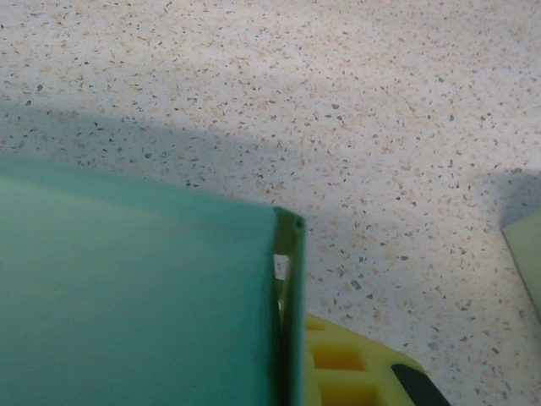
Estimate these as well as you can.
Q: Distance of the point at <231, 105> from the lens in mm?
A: 191
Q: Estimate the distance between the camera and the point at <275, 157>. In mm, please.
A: 177
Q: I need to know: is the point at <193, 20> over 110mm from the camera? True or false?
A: true
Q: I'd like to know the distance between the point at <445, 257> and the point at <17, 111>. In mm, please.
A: 236
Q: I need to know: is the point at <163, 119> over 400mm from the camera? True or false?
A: false
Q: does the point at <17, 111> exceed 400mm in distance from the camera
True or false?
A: false
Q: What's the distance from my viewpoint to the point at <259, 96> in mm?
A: 195
